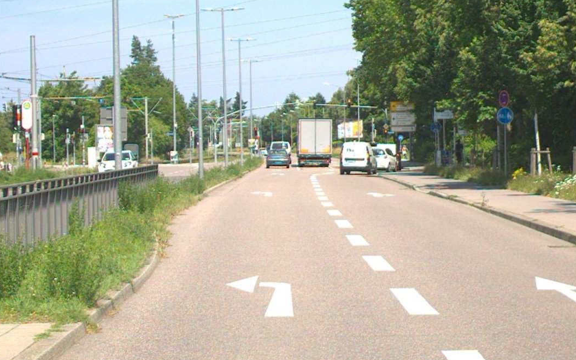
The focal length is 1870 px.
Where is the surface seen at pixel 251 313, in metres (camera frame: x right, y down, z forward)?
(-0.33, 1.18, 16.69)

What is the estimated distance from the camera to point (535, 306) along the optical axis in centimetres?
1743

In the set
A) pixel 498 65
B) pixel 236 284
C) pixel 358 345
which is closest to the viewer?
pixel 358 345

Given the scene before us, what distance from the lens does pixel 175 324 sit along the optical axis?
15722mm

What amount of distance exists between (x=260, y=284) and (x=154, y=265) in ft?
5.29

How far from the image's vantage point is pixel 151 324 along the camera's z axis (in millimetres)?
15693

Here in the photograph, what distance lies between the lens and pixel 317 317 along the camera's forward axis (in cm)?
1639

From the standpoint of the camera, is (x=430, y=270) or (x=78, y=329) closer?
(x=78, y=329)

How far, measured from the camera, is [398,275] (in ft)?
70.7

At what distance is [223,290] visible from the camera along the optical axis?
19277mm

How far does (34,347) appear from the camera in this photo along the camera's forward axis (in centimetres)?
1286

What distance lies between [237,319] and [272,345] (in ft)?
7.03

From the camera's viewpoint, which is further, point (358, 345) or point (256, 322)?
point (256, 322)

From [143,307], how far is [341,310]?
6.17ft

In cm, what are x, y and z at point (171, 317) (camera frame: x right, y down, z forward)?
(-101, 118, 1618)

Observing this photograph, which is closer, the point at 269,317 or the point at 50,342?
the point at 50,342

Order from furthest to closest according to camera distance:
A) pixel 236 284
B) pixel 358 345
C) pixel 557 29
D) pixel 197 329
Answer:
pixel 557 29 → pixel 236 284 → pixel 197 329 → pixel 358 345

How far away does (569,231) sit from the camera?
105 feet

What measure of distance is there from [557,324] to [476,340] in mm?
1542

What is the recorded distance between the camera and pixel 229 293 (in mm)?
18771

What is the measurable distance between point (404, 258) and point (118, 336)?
10.6 metres

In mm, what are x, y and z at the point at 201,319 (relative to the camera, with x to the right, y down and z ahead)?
(-748, 1192, 16160)

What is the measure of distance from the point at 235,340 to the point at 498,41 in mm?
57245
